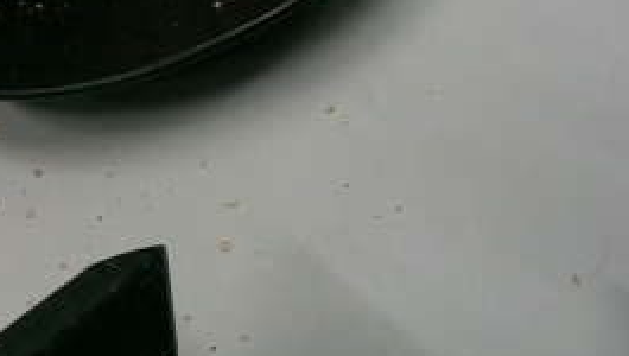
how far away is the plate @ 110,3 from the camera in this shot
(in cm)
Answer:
20.2
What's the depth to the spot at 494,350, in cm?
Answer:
10.0
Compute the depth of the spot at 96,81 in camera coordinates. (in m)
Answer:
0.150
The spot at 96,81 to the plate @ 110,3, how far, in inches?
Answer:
2.6
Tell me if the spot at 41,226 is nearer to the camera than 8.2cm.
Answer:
No
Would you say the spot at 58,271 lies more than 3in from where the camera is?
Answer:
Yes
